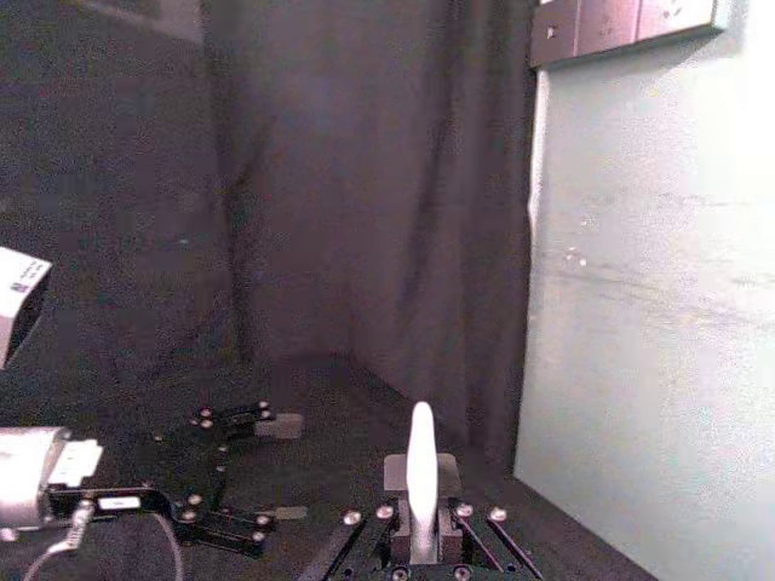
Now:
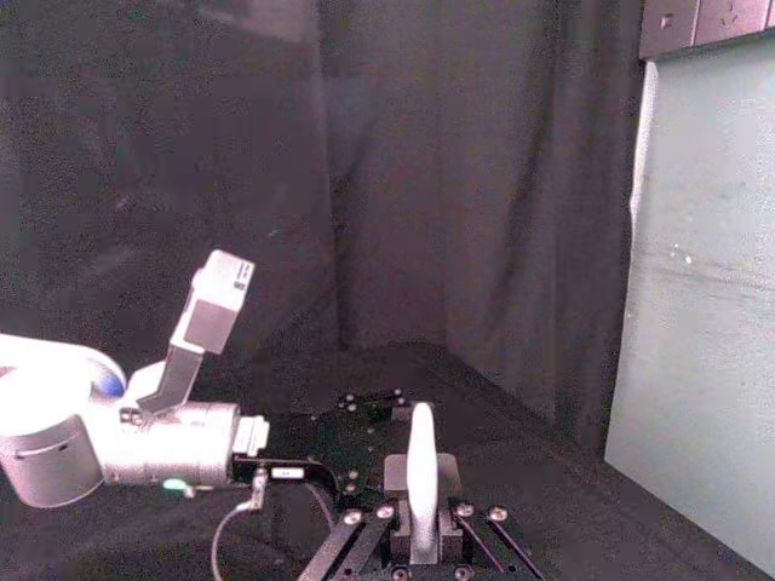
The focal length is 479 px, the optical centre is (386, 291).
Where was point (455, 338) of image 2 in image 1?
[365, 345]
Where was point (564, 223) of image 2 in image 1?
[468, 227]
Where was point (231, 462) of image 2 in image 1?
[47, 496]
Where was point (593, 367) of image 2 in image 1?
[501, 369]
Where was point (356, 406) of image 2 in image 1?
[212, 422]
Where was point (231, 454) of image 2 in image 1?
[47, 486]
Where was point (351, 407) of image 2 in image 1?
[206, 423]
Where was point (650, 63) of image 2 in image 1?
[541, 72]
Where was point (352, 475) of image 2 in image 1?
[194, 500]
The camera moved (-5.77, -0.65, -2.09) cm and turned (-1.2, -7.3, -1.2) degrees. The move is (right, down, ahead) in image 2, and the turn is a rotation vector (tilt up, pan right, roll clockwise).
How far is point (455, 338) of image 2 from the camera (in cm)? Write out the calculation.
Match in image 1: (365, 345)
Lens distortion: small
With the camera's turn undone = (365, 345) rotated by (1.2, 7.3, 1.2) degrees = (425, 335)
Parallax in x = 425 - 455 = -30 px
Pixels from centre = 425 - 386 = 39 px
Depth = (focal length * move right - pixels from centre * move ahead) / parallax = (479 * (-5.77) - 39 * (-2.09)) / (-30) = (-2763.83 - (-81.51)) / (-30) = -2682.32 / (-30) = 89.4 cm
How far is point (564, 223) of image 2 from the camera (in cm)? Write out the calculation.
Match in image 1: (468, 227)
Lens distortion: small
With the camera's turn undone = (468, 227) rotated by (1.2, 7.3, 1.2) degrees = (534, 217)
Parallax in x = 534 - 564 = -30 px
Pixels from centre = 534 - 386 = 148 px
Depth = (focal length * move right - pixels from centre * move ahead) / parallax = (479 * (-5.77) - 148 * (-2.09)) / (-30) = (-2763.83 - (-309.32)) / (-30) = -2454.51 / (-30) = 81.8 cm
